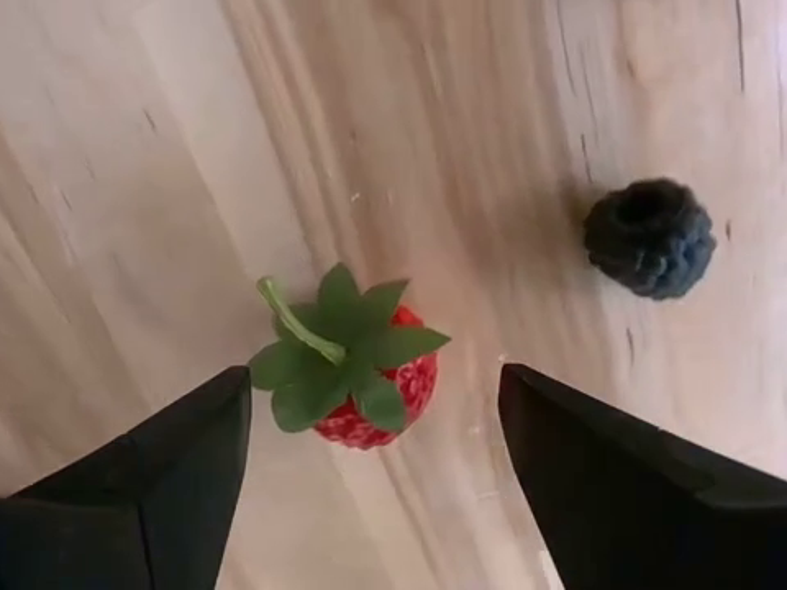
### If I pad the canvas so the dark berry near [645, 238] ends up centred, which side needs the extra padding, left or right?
Right.

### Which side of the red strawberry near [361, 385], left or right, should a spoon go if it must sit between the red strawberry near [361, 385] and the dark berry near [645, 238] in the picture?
Right.

